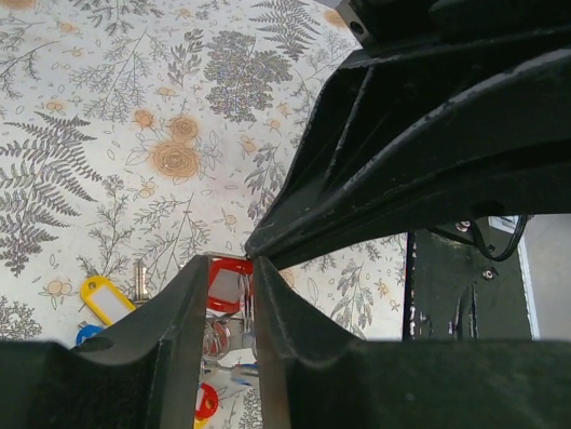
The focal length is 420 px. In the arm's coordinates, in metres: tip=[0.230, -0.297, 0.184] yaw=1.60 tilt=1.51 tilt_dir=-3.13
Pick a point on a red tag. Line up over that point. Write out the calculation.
Red tag: at (228, 278)
Spot straight below the gripper: (167, 380)
Gap right in the image ≈ 0.006 m
Gap up in the image ≈ 0.008 m
Image right, in the arm's axes = (cos(yaw), sin(yaw)) = (cos(1.60), sin(1.60)) = (-0.029, 1.000)
Image up, in the arm's axes = (-sin(yaw), cos(yaw)) = (-1.000, -0.029)
Move = gap right * image right + gap up * image up = 0.006 * (-0.029, 1.000) + 0.008 * (-1.000, -0.029) = (-0.008, 0.006) m
Target = tip + move = (0.230, -0.297) + (-0.008, 0.006) = (0.222, -0.291) m
Length of the move = sqrt((-0.008)^2 + 0.006^2) = 0.010 m
Lined up before the move (within 0.02 m)? 0.010 < 0.02, so yes
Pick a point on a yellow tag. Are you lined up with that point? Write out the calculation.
Yellow tag: at (106, 297)
Spot straight below the gripper: (167, 380)
Gap right in the image ≈ -0.049 m
Gap up in the image ≈ 0.053 m
Image right, in the arm's axes = (cos(yaw), sin(yaw)) = (cos(1.60), sin(1.60)) = (-0.029, 1.000)
Image up, in the arm's axes = (-sin(yaw), cos(yaw)) = (-1.000, -0.029)
Move = gap right * image right + gap up * image up = -0.049 * (-0.029, 1.000) + 0.053 * (-1.000, -0.029) = (-0.052, -0.051) m
Target = tip + move = (0.230, -0.297) + (-0.052, -0.051) = (0.178, -0.348) m
Length of the move = sqrt((-0.052)^2 + (-0.051)^2) = 0.073 m
Lined up (within 0.02 m)? 0.073 >= 0.02, so no
